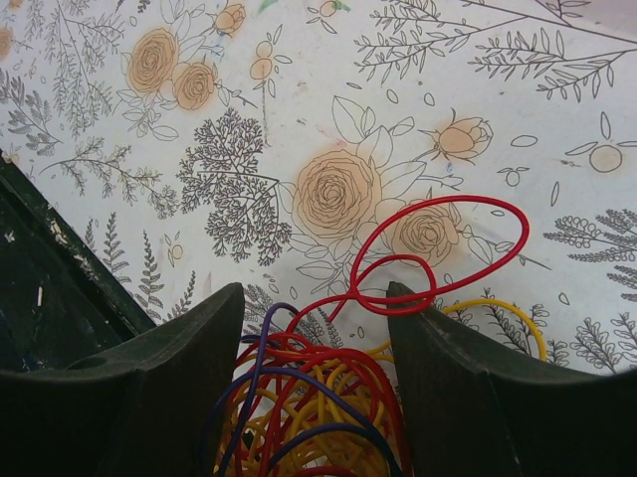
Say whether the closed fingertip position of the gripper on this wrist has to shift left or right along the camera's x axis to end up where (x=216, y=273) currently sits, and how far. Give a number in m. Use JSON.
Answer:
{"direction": "left", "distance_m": 0.049}

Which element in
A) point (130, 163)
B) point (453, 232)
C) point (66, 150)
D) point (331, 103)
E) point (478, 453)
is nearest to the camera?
point (478, 453)

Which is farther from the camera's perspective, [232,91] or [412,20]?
[232,91]

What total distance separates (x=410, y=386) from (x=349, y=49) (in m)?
0.142

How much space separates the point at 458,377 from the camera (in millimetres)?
73

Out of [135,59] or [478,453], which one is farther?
[135,59]

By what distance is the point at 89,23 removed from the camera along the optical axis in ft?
0.843

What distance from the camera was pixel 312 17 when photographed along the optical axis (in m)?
0.183

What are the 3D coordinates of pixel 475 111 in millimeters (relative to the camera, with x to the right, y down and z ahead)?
(59, -50, 148)

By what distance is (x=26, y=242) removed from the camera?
0.269 metres

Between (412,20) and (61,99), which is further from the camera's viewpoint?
(61,99)

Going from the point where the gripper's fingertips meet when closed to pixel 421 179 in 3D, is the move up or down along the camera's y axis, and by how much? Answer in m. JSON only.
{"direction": "up", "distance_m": 0.044}

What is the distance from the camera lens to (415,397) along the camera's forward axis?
0.345 ft

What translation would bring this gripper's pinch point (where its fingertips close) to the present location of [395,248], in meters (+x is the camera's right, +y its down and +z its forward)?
(0.032, -0.017, 0.006)

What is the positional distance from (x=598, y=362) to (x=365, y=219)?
0.093 metres

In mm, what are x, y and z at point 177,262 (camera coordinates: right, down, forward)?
(-73, 10, 202)

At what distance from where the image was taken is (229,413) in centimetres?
12.3

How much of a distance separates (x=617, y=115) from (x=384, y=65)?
0.285ft

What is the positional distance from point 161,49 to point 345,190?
0.485ft

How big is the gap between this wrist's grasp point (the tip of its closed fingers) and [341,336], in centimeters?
2.5

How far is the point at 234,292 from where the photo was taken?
13.0 cm

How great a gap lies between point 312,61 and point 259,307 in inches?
4.59

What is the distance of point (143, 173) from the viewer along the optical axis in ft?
0.719

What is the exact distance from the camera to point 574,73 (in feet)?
0.442

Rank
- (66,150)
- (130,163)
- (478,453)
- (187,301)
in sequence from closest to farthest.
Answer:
(478,453), (187,301), (130,163), (66,150)

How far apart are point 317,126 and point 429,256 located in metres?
0.077

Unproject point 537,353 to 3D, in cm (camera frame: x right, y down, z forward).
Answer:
(7.4, 3.7, 13.1)
